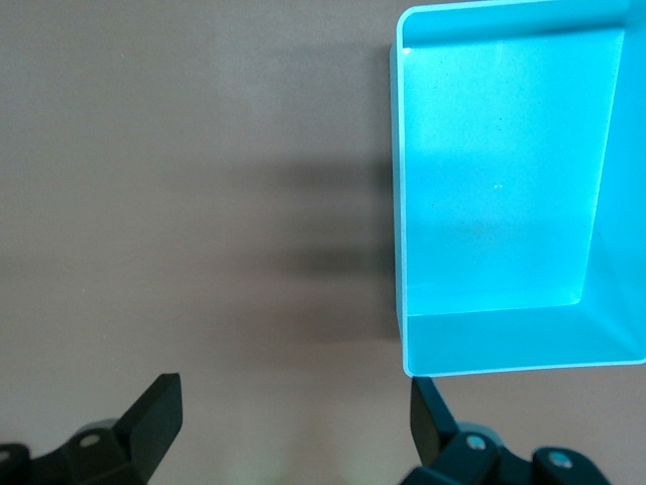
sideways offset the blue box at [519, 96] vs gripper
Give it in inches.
Right 8.1 inches.
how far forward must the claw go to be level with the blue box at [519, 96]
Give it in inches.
Roughly 9.5 inches.
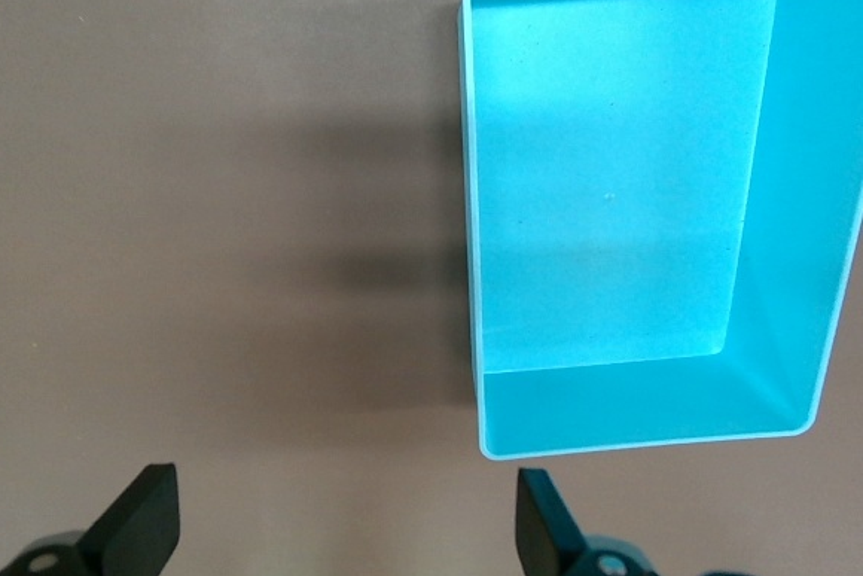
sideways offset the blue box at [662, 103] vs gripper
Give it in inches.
Right 8.4 inches.
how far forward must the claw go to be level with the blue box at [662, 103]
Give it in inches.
Roughly 10.7 inches.
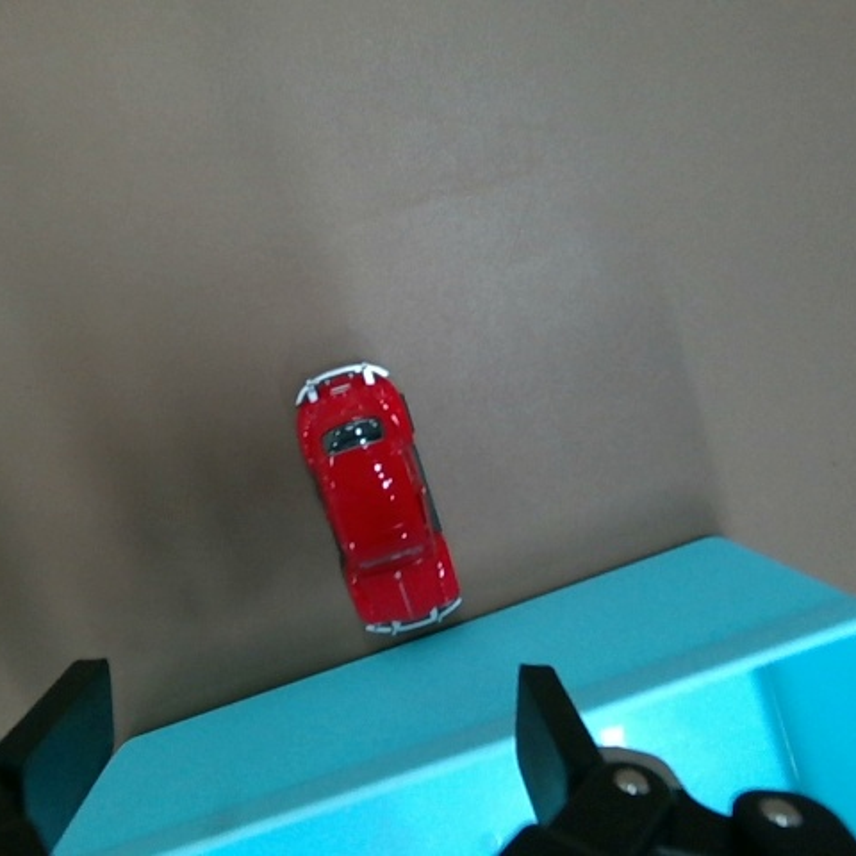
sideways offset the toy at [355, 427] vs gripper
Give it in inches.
Right 0.3 inches.
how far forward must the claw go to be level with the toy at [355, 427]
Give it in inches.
Roughly 4.3 inches.
